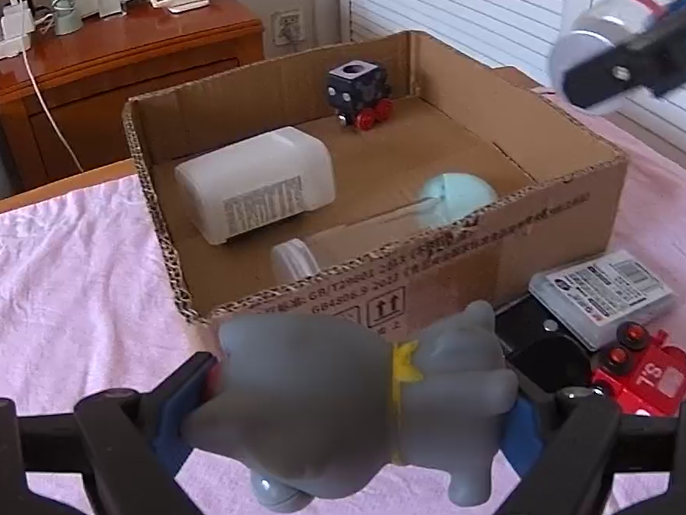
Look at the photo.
**Question:** Suppose a robot must pull the red toy train, not push it, so it ends up further off-centre in the image. Which side of the red toy train should the gripper hold, left or right?
**Answer:** right

**Question:** If the photo were flipped upside down, which of the red toy train or the dark toy train car would end up nearer the top edge?
**Answer:** the red toy train

**Question:** To separate the red toy train from the dark toy train car by inserting the gripper between them, on which side of the red toy train does it enter in the image, right or left?
**Answer:** left

**Question:** With one ping from a sonar on the camera, would it pick up the echo off the dark toy train car before the one off the grey toy elephant?
**Answer:** no

